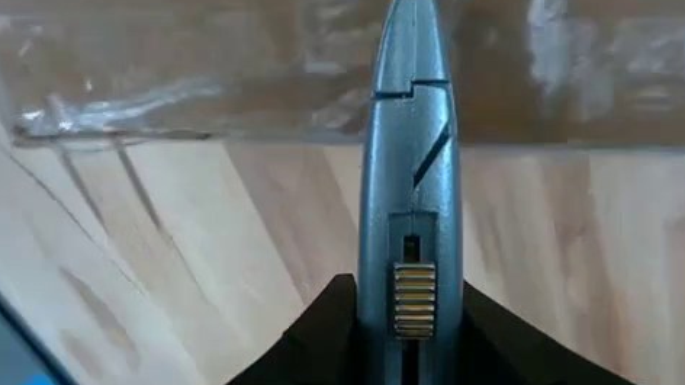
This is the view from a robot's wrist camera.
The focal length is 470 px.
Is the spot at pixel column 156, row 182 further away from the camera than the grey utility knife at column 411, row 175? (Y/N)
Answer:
Y
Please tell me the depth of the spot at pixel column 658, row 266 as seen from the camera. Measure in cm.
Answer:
It's roughly 20.6 centimetres from the lens.
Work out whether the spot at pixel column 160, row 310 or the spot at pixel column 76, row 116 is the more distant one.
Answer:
The spot at pixel column 160, row 310, I'd say.
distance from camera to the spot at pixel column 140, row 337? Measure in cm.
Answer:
Roughly 28.5 centimetres.
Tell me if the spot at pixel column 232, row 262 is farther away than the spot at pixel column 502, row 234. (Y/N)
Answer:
Y
